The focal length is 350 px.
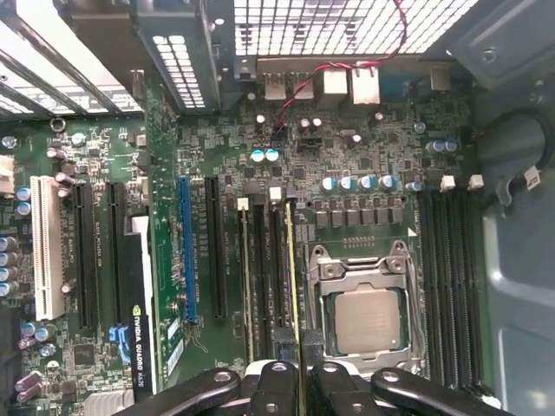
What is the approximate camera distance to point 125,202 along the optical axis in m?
0.221

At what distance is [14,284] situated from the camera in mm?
208

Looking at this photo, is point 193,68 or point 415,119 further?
point 415,119

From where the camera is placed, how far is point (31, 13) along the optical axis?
118 millimetres

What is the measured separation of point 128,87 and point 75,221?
94mm

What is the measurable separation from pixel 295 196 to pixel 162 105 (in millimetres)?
91

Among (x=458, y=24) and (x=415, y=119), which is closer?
(x=458, y=24)

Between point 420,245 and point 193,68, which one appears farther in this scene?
point 420,245

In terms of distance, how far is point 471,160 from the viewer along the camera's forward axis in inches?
9.61

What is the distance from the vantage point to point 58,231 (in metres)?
0.212

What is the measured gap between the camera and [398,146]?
23.9 centimetres

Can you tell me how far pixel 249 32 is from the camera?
6.68 inches

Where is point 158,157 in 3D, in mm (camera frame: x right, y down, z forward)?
(-57, -27, 165)

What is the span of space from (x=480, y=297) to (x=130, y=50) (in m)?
0.260

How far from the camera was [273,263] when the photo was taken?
226 mm

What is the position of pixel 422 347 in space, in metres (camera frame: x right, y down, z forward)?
(0.100, 0.091, 0.232)

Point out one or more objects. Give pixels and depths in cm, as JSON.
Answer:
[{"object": "CPU socket", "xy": [366, 312], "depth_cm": 22.6}]

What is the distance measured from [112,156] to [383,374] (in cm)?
20.0
